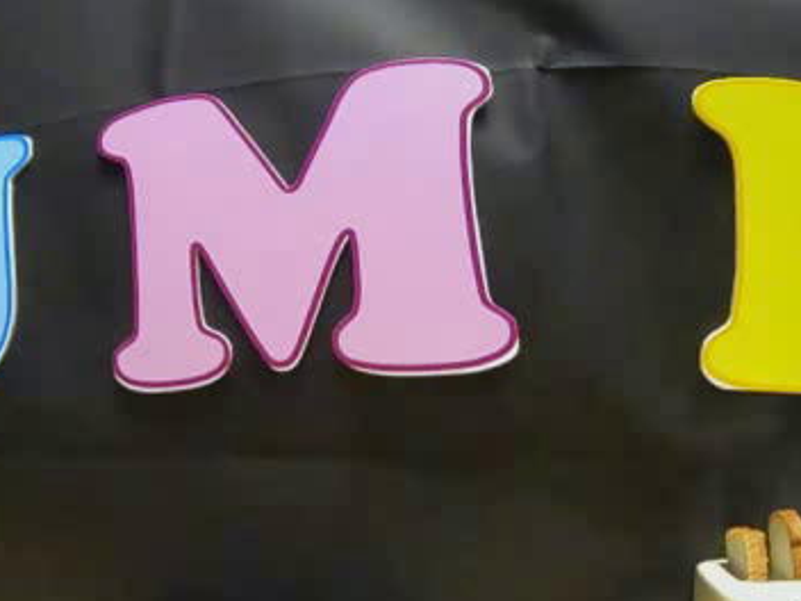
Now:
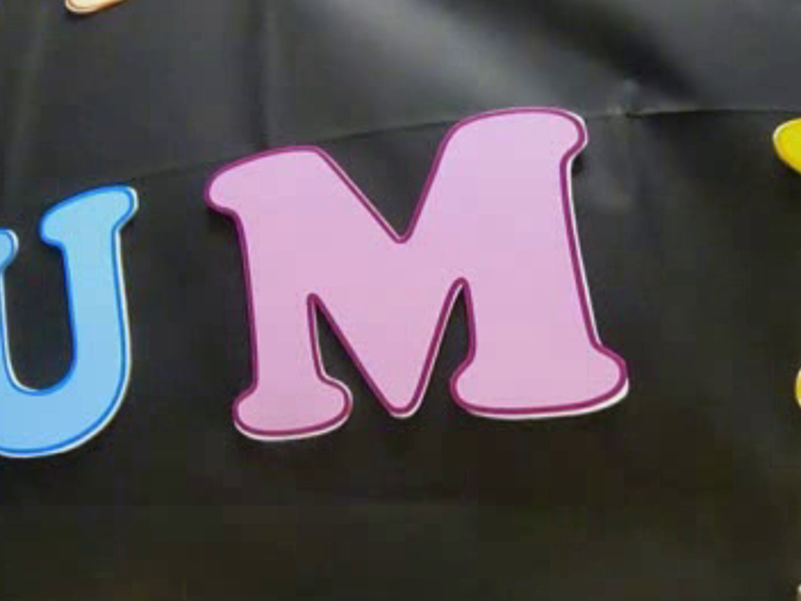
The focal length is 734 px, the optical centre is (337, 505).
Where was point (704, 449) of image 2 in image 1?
[600, 417]
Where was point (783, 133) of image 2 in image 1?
[704, 92]
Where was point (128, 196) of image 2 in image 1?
[24, 144]
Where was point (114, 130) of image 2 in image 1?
[17, 79]
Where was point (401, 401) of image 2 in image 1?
[282, 355]
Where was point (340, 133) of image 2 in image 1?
[237, 81]
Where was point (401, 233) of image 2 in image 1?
[290, 182]
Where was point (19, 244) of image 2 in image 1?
out of view
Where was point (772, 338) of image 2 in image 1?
[677, 304]
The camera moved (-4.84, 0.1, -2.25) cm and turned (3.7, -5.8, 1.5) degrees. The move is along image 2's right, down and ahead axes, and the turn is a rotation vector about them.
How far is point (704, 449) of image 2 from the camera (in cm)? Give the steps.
Same point in image 1: (600, 417)
Lens distortion: too large to triangulate
Depth by eye ≈ 58.3 cm
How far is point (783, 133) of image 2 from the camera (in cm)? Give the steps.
Same point in image 1: (704, 92)
Lens distortion: too large to triangulate
Depth by eye ≈ 48.2 cm
